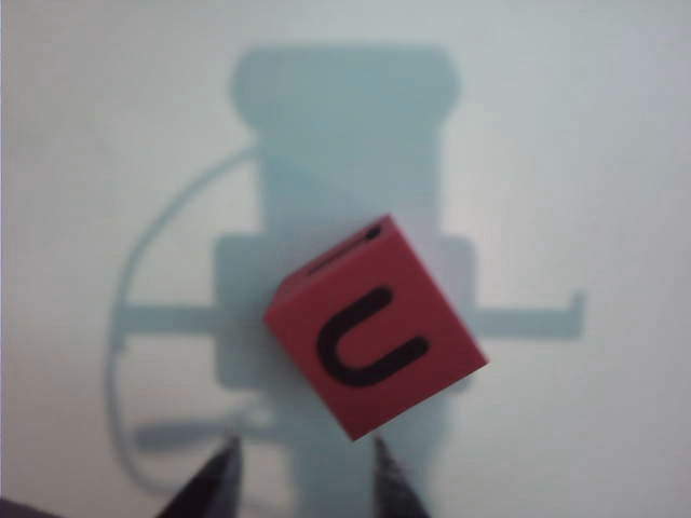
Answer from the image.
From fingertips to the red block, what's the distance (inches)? 2.3
